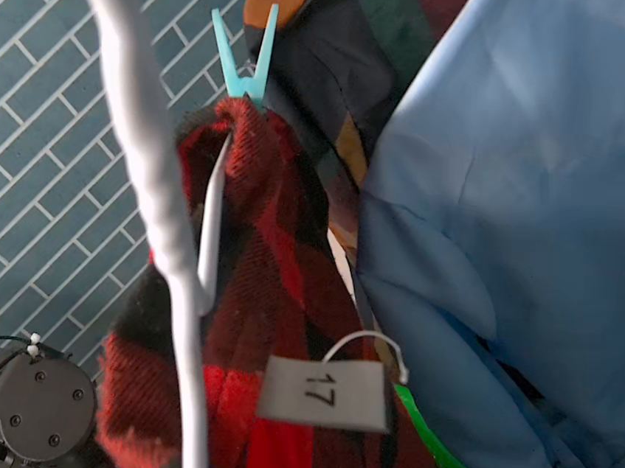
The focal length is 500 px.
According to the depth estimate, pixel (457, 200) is 24.8 cm from the camera.
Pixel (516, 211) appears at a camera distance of 26.0 cm.
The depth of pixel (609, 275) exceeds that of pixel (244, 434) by 21.2 cm.
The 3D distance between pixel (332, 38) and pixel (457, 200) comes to 16.6 cm.
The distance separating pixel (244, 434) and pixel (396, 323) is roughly 18.6 cm.
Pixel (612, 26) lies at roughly 21.8 cm from the camera.
